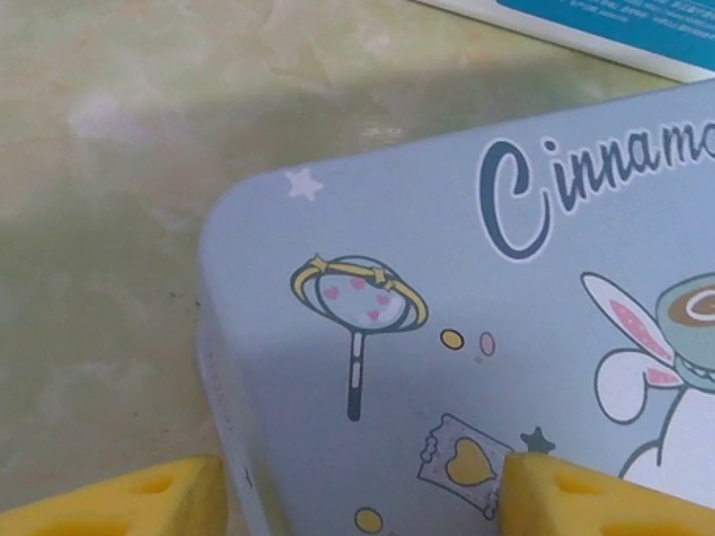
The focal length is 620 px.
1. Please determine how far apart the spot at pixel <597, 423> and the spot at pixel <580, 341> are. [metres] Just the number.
0.014
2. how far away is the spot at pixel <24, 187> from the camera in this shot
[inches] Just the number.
6.4
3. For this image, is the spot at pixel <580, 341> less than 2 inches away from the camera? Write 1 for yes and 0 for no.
0
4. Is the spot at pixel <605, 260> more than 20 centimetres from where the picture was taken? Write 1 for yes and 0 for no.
0
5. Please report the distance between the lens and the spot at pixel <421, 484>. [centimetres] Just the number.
9.1
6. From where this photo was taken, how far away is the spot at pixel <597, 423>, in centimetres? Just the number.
10.3
